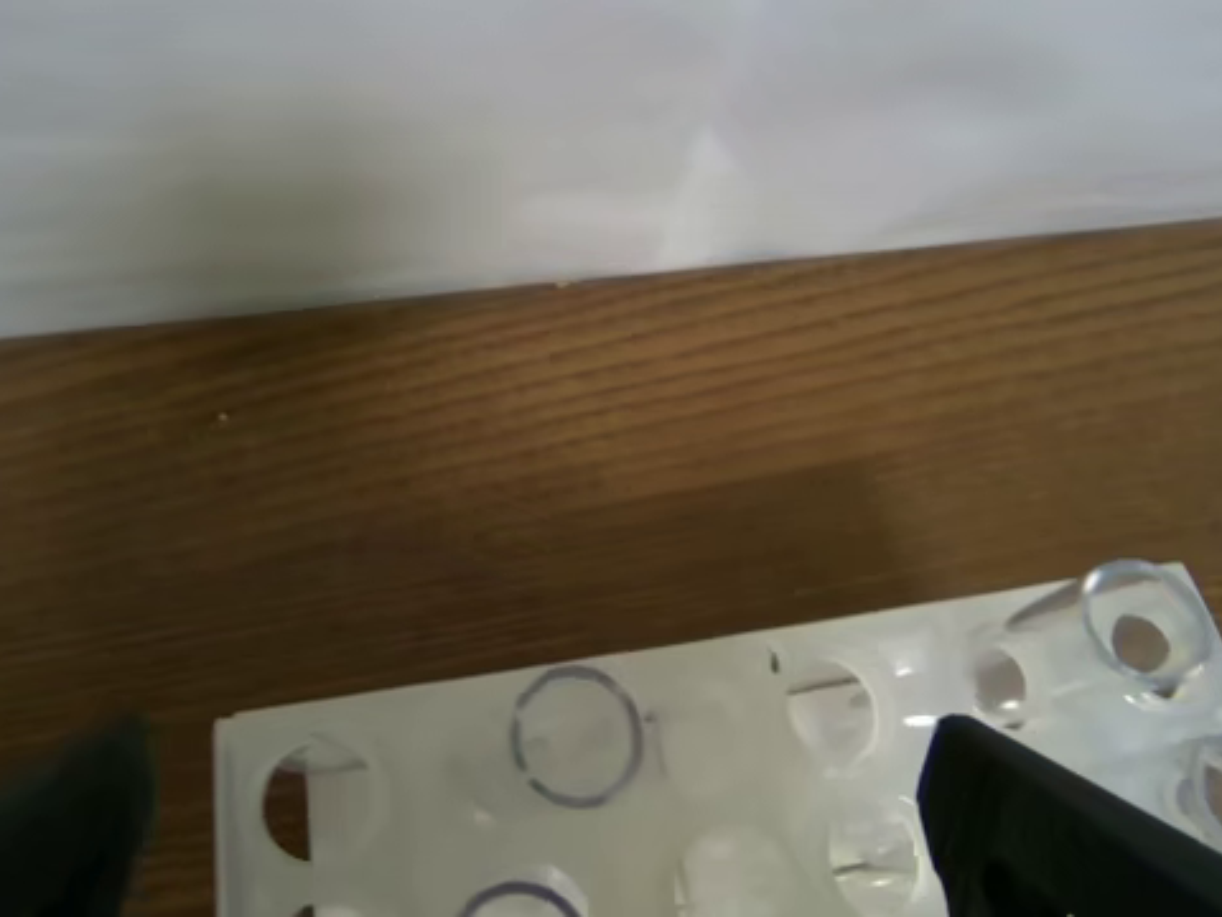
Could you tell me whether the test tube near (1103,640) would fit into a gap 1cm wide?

No.

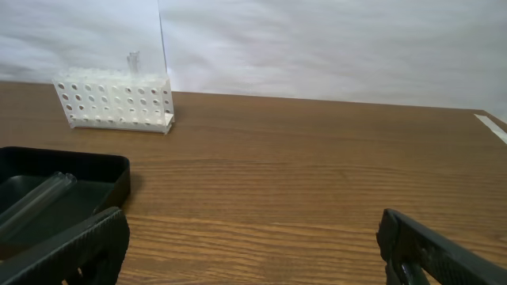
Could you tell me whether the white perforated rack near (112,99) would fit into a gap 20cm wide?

Yes.

